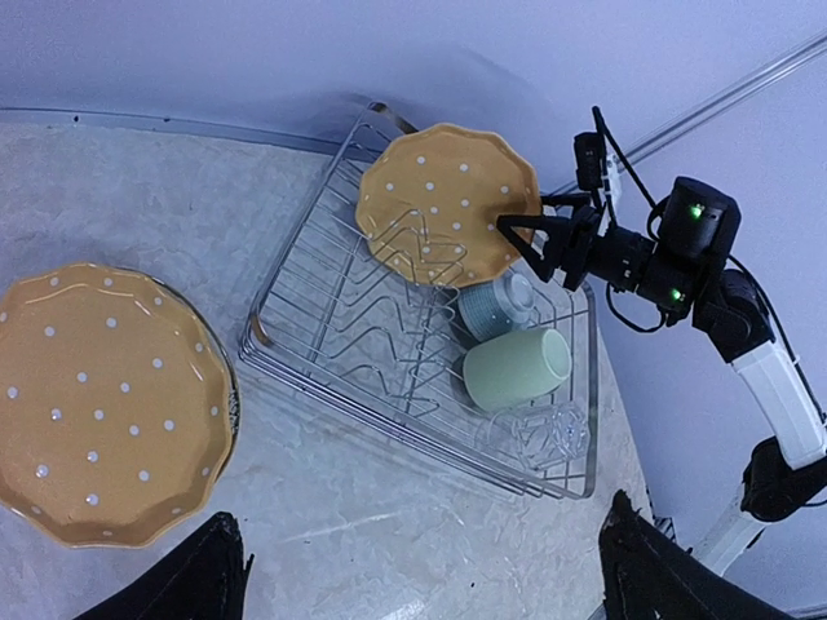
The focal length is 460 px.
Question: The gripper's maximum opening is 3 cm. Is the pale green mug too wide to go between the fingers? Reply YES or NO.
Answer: YES.

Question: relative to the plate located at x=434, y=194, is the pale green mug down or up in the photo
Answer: Down.

